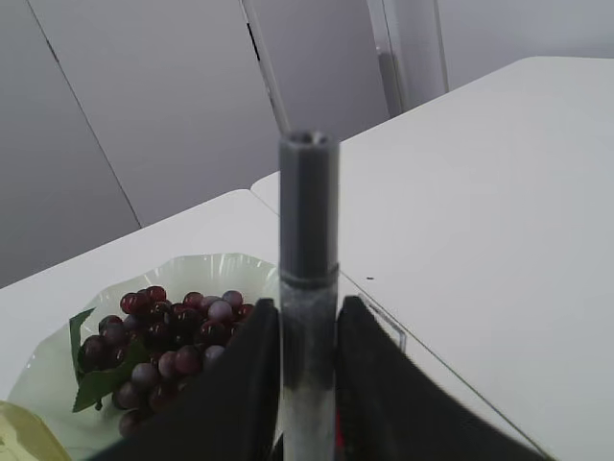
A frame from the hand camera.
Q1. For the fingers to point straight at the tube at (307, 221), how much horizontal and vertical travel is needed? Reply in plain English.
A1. The alignment correction needed for the tube at (307, 221) in the tool frame is 0 mm to the right and 32 mm up.

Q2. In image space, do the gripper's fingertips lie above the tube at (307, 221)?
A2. No.

